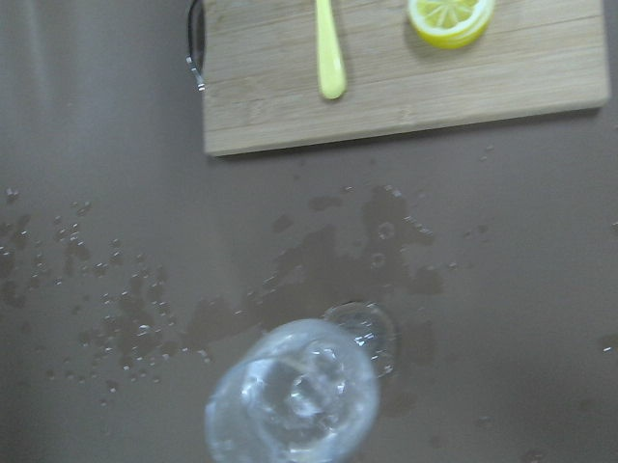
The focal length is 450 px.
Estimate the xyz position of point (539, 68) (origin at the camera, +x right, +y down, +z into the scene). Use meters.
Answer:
(0.174, -0.122, 0.338)

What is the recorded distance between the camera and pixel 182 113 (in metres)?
0.443

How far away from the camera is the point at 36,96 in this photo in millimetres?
497

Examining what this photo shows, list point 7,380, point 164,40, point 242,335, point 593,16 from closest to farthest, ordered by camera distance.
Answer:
1. point 593,16
2. point 242,335
3. point 164,40
4. point 7,380

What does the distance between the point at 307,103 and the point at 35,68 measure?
0.333m

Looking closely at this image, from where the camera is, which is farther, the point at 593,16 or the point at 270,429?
the point at 593,16

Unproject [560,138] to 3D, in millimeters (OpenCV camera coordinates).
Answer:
(194, -71, 345)

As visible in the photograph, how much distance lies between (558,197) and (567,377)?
13.7 centimetres

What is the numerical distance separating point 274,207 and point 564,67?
0.257m

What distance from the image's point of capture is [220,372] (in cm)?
41.7

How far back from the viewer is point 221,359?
418 mm

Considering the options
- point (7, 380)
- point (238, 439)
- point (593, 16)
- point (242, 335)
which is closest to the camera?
point (238, 439)

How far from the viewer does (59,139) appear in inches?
19.08

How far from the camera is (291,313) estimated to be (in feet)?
1.315

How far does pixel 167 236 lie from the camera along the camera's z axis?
441 mm

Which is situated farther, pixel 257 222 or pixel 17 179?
pixel 17 179

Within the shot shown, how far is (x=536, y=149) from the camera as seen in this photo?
13.78 inches

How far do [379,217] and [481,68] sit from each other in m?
0.141

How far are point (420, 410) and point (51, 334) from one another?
38.3cm

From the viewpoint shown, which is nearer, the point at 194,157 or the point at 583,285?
the point at 583,285

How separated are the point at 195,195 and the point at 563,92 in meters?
0.325

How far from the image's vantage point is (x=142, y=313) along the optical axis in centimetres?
44.4

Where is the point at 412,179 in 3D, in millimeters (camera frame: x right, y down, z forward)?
(86, -42, 376)
